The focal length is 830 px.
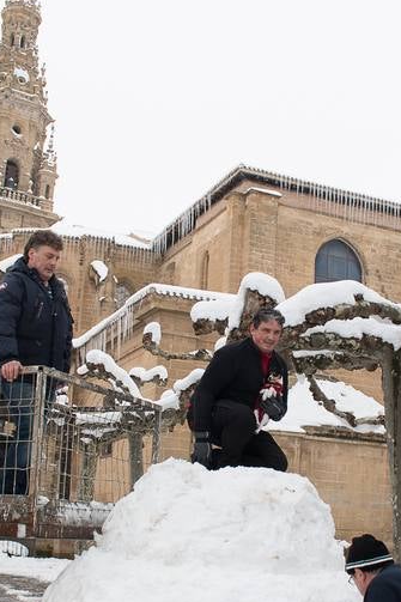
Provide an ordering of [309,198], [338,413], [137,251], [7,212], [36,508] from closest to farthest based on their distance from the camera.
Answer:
[36,508] → [338,413] → [309,198] → [137,251] → [7,212]

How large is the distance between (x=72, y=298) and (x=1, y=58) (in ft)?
109

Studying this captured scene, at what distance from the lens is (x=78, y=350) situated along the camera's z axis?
95.7 feet

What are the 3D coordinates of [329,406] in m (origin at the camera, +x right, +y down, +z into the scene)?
(2.37, 1.93, 15.09)

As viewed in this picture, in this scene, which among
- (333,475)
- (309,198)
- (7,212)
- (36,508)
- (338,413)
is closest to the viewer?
(36,508)

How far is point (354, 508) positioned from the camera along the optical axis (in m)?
24.6

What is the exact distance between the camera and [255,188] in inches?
1140

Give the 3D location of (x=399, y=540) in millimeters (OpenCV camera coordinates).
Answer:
(2487, 2991, 10070)

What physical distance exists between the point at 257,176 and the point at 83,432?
80.4ft

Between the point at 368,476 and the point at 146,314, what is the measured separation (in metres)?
8.51

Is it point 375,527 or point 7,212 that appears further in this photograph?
point 7,212

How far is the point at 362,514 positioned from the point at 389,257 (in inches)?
416

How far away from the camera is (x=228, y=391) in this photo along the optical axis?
478 centimetres

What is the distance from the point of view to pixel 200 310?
11.8 metres

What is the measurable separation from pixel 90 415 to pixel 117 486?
19.3 feet

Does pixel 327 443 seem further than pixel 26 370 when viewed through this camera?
Yes

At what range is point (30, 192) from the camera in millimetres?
57451

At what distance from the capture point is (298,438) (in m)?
24.4

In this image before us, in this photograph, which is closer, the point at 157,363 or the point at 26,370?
the point at 26,370

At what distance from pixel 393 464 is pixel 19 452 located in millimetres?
7157

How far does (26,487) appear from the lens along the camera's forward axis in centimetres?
450

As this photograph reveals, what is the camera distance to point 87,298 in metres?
34.6

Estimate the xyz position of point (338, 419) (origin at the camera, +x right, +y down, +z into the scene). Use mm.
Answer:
(4229, 3632, 25196)
